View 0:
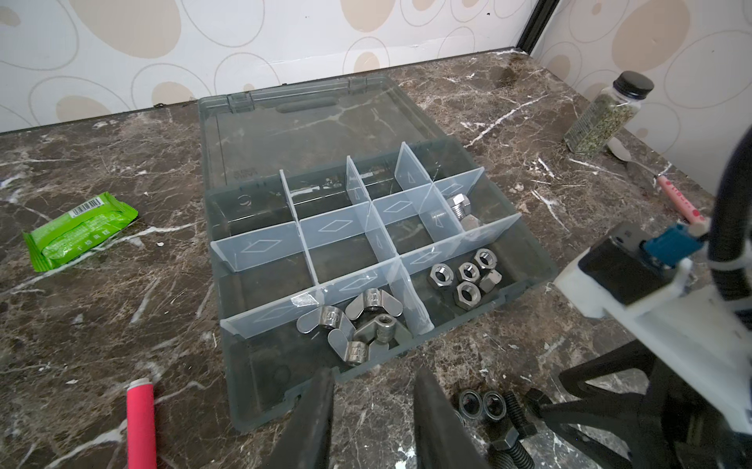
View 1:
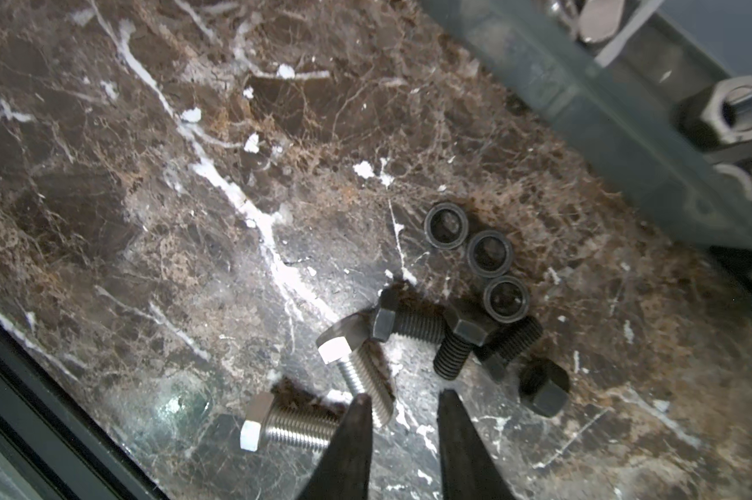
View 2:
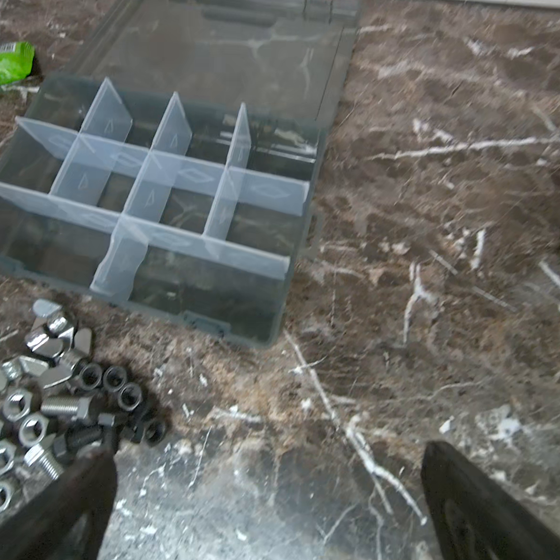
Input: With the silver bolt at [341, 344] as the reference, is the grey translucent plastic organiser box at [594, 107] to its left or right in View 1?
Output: right
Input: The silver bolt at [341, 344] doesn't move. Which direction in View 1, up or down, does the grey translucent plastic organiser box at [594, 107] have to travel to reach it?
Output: down
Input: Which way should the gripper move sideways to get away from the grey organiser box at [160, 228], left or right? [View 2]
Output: right
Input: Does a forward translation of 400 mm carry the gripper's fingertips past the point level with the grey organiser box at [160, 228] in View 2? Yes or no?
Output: yes
